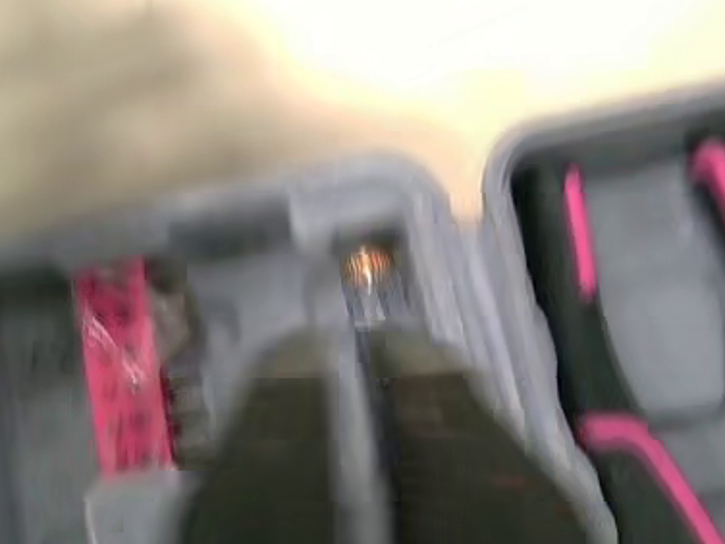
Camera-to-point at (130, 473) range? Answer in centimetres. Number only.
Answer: 15.4
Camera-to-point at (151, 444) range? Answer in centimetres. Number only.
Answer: 15.6
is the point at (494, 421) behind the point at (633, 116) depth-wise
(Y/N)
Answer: N
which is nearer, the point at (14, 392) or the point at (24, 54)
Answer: point at (14, 392)
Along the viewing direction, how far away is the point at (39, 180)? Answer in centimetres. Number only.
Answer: 18.5
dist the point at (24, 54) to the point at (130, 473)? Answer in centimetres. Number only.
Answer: 11.6
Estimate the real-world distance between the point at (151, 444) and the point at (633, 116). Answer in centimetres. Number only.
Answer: 12.7
